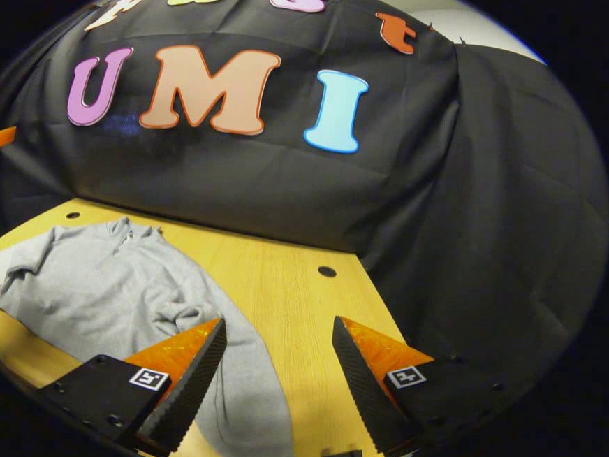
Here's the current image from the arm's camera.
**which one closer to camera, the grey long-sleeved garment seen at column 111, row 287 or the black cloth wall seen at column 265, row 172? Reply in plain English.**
Looking at the grey long-sleeved garment seen at column 111, row 287 and the black cloth wall seen at column 265, row 172, what sits nearer the lens is the grey long-sleeved garment.

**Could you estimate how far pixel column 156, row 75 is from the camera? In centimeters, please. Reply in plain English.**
Pixel column 156, row 75 appears at a camera distance of 38.6 cm.

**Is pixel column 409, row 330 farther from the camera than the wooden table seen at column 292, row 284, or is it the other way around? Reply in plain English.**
Given pixel column 409, row 330 and the wooden table seen at column 292, row 284, the farther one from the lens is pixel column 409, row 330.

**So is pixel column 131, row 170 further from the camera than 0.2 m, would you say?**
yes

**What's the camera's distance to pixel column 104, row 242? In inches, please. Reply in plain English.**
The camera sees pixel column 104, row 242 at a depth of 16.2 in.

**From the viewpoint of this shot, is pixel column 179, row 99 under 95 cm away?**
yes

